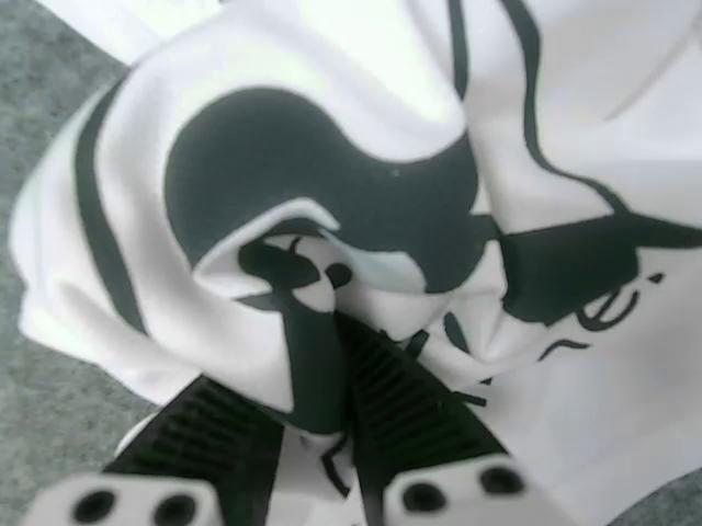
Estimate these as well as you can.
<question>distance from camera to point column 694, row 478?</question>
<answer>5.4 in</answer>
<question>From where this photo was taken, how far away is point column 233, row 477?</question>
<answer>3.4 in</answer>
<question>What depth would a depth sensor at the camera report for point column 171, row 457?</question>
<answer>3.4 in</answer>
<question>How far does the camera sit from point column 559, row 174?</question>
<answer>4.3 in</answer>
<question>Please give distance of point column 233, row 477 from point column 516, row 282.</question>
<answer>2.9 in</answer>
<question>which is nearer, point column 384, row 406 or point column 463, row 375</question>
<answer>Point column 384, row 406</answer>
